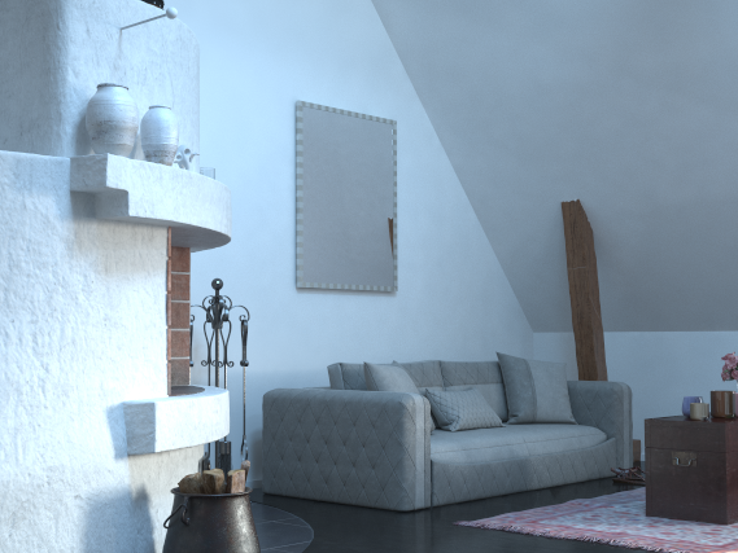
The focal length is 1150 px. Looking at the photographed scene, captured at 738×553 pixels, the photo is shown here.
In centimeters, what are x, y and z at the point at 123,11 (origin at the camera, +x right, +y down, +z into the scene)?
(-100, -108, 463)

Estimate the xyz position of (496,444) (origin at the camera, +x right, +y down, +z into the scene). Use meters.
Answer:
(0.73, 0.97, 6.69)

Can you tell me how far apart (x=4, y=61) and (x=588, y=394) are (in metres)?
4.60

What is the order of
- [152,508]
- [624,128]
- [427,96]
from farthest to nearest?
[427,96] > [624,128] > [152,508]

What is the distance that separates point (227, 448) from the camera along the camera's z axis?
6104mm

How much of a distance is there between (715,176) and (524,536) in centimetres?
319

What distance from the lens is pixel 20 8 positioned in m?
4.54

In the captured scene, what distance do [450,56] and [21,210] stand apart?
4299 mm

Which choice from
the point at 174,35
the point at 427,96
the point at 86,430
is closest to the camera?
the point at 86,430

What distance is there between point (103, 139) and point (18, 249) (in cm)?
53

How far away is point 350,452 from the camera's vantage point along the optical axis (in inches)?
243

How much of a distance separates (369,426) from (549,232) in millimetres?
2914

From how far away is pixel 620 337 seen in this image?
874 cm

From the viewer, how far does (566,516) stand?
586 centimetres

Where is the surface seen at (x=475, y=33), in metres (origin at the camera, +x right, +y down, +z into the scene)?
(0.70, -1.61, 7.64)

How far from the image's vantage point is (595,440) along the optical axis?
7478 millimetres

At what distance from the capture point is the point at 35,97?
445 cm

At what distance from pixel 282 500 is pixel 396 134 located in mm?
2839

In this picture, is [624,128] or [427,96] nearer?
[624,128]

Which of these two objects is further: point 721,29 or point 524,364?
point 524,364

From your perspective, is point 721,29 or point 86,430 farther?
point 721,29

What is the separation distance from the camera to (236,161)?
6.90 meters

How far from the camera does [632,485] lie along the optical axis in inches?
282
